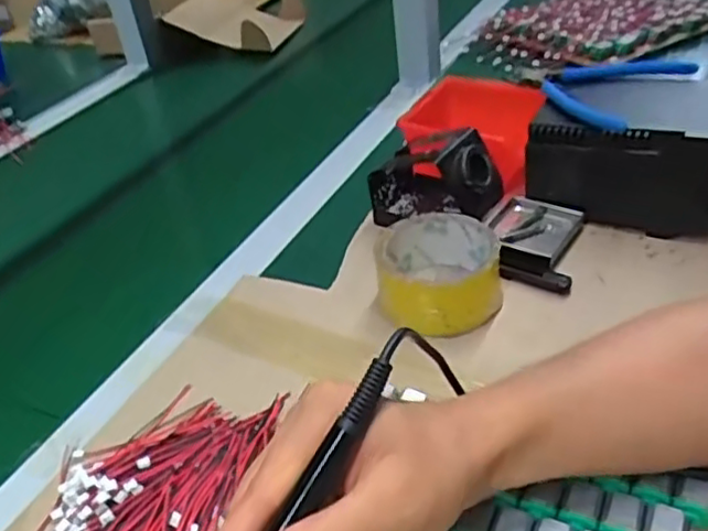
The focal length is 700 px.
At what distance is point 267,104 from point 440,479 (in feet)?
3.029

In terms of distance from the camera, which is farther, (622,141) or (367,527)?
(622,141)

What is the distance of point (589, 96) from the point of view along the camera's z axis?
0.636m

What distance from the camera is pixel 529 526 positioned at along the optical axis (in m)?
0.350

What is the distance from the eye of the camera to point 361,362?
1.571 feet

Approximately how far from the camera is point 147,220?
115.3 cm

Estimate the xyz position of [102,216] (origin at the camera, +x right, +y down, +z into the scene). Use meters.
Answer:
(-0.393, -0.077, 1.099)

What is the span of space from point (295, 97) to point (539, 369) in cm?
89.7

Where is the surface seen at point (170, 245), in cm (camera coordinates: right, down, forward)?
(-31.4, -3.5, 120.3)

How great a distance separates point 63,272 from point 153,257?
0.148 m

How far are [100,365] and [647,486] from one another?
3.215 feet

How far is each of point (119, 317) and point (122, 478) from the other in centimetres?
84.5

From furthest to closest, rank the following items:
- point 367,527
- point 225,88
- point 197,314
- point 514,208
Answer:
point 225,88 → point 514,208 → point 197,314 → point 367,527

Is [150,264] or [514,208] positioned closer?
[514,208]

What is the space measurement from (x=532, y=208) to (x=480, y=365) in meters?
0.179

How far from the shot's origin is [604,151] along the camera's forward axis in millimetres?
548

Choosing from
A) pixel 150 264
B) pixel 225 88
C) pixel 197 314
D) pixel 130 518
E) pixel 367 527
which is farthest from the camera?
pixel 150 264

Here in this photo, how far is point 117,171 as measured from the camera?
1073 mm

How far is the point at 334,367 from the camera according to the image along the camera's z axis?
477 millimetres

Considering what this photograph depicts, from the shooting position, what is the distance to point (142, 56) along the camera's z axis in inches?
39.22

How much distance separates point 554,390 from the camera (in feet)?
1.121

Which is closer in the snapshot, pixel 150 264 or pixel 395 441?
pixel 395 441

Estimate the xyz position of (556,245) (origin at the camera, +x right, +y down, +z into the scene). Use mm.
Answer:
(158, -16, 549)
